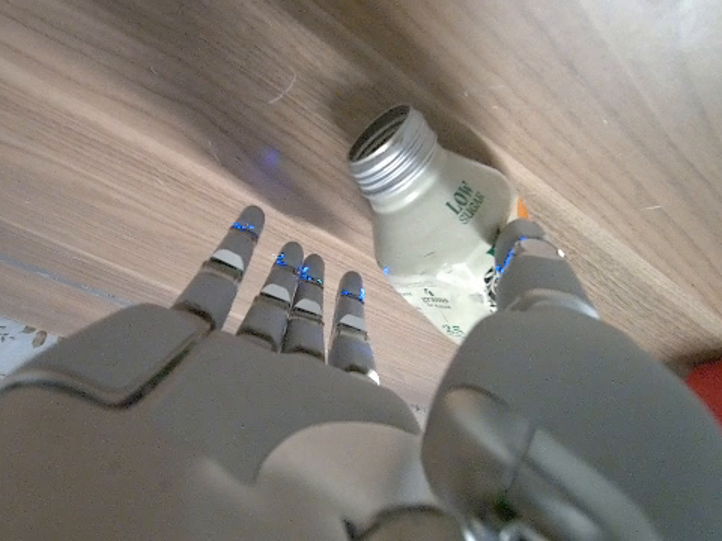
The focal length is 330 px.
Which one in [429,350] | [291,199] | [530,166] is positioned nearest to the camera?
[530,166]

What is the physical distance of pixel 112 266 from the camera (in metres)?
0.311

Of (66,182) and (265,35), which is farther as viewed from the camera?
(66,182)

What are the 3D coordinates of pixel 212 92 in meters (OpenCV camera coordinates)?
(-0.074, -0.082, 0.162)

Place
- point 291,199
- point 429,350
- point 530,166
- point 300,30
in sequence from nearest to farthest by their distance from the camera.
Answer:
point 300,30
point 530,166
point 291,199
point 429,350

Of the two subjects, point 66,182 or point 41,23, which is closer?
point 41,23

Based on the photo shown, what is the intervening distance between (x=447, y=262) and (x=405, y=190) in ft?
0.113

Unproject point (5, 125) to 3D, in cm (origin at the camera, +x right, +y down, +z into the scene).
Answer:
(-22.1, -8.4, 18.6)

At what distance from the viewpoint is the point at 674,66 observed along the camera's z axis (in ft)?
0.473

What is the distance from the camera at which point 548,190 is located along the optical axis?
194mm

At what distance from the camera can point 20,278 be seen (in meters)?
0.355

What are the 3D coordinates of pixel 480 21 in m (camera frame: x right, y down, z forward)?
(0.044, -0.086, 0.134)

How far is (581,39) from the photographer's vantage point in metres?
0.138

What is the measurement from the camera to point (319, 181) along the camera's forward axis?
20.1cm

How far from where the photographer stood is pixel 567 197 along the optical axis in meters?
0.197

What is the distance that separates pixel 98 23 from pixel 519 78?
0.605ft

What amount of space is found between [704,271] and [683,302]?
0.037m

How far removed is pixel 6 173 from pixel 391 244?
286mm

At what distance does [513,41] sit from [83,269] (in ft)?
1.329

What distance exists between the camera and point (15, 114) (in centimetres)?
18.0

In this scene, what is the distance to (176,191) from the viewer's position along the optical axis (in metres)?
0.219

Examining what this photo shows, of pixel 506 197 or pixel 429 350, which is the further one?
pixel 429 350

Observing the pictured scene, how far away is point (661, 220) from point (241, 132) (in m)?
0.234
